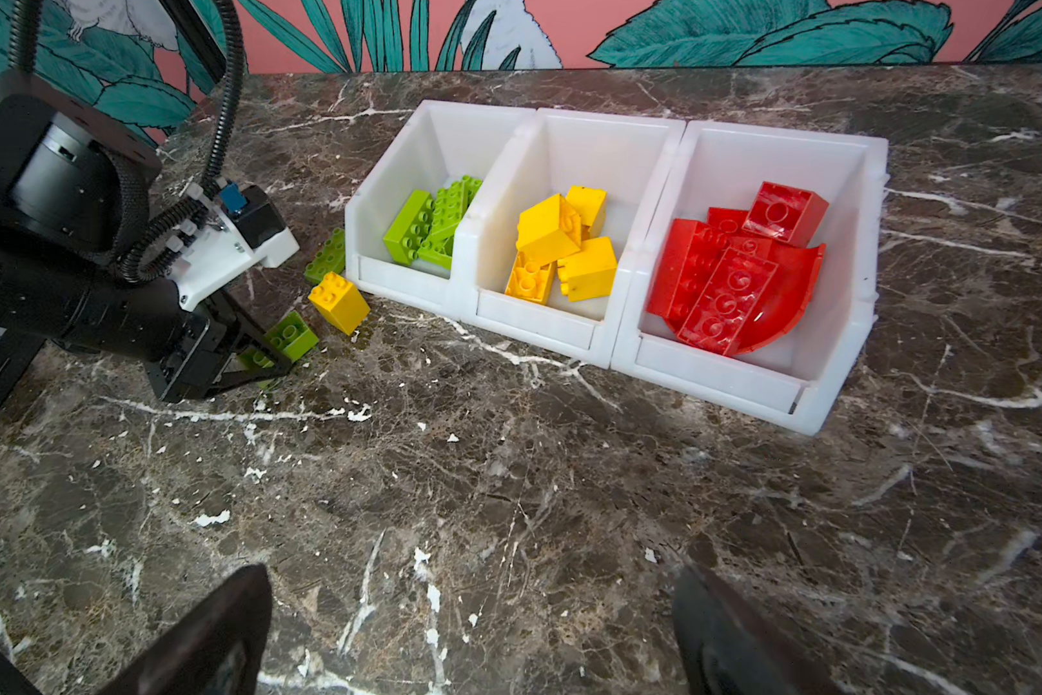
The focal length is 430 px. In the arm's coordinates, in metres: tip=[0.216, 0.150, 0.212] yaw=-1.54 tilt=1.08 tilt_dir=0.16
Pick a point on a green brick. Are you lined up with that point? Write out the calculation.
Green brick: pixel (325, 256)
Spot straight below the gripper: (543, 632)
Error right in the picture ≈ -0.190 m
Error up in the picture ≈ 0.309 m
Picture right, in the arm's axes = (cos(yaw), sin(yaw)) = (cos(-1.54), sin(-1.54)) = (0.031, -1.000)
Picture up, in the arm's axes = (-sin(yaw), cos(yaw)) = (1.000, 0.031)
Move = error right * picture right + error up * picture up = -0.190 * (0.031, -1.000) + 0.309 * (1.000, 0.031) = (0.303, 0.200) m
New position = tip + move = (0.216, 0.150) + (0.303, 0.200) = (0.519, 0.350) m
Distance to move = sqrt(0.303^2 + 0.200^2) = 0.363 m
Lined up (within 0.02 m)? 0.363 >= 0.02, so no
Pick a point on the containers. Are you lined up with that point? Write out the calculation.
Containers: pixel (530, 322)
Spot straight below the gripper: (543, 632)
Error right in the picture ≈ 0.012 m (as if seen from straight overhead; perspective puts the point's pixel left of the landing spot)
Error up in the picture ≈ 0.178 m
Picture right, in the arm's axes = (cos(yaw), sin(yaw)) = (cos(-1.54), sin(-1.54)) = (0.031, -1.000)
Picture up, in the arm's axes = (-sin(yaw), cos(yaw)) = (1.000, 0.031)
Move = error right * picture right + error up * picture up = 0.012 * (0.031, -1.000) + 0.178 * (1.000, 0.031) = (0.178, -0.006) m
New position = tip + move = (0.216, 0.150) + (0.178, -0.006) = (0.394, 0.144) m
Distance to move = sqrt(0.178^2 + (-0.006)^2) = 0.178 m
Lined up (within 0.02 m)? 0.178 >= 0.02, so no
